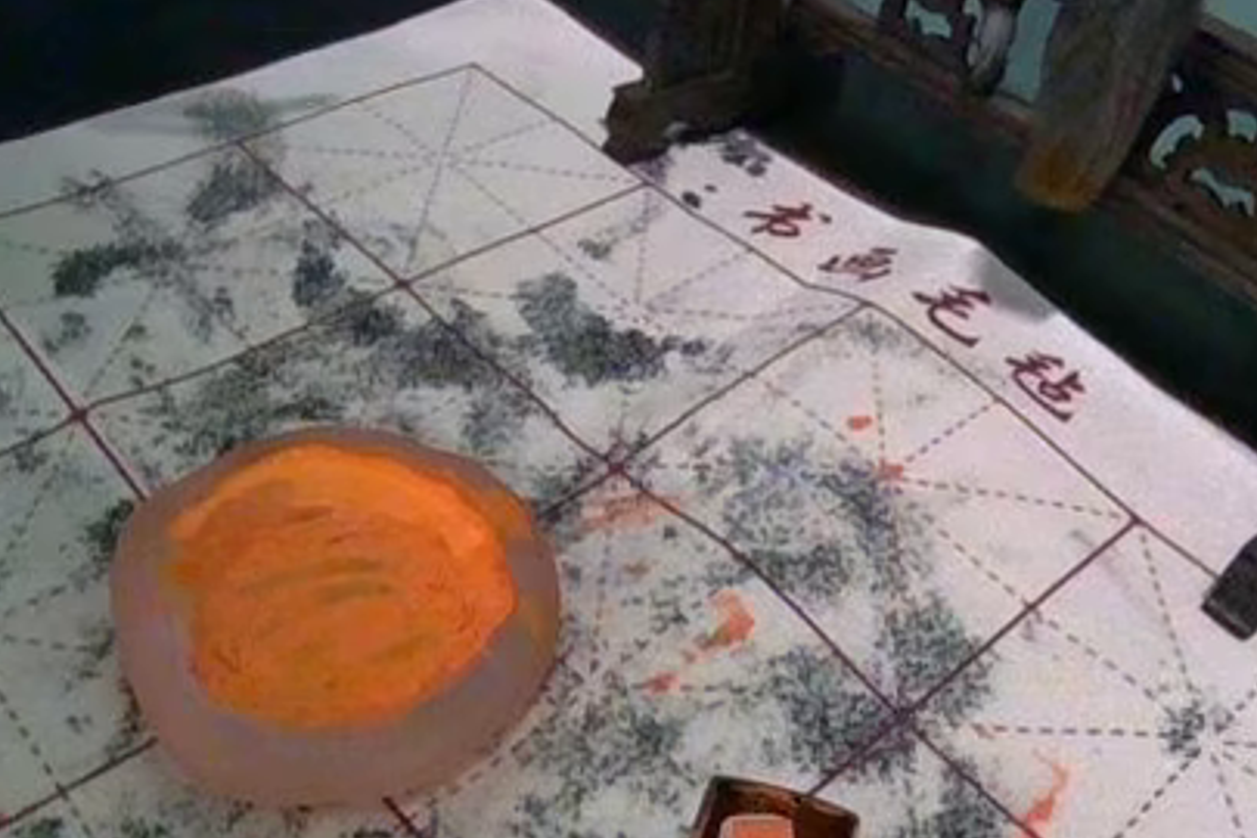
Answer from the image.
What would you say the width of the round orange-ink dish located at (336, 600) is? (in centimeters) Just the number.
9.4
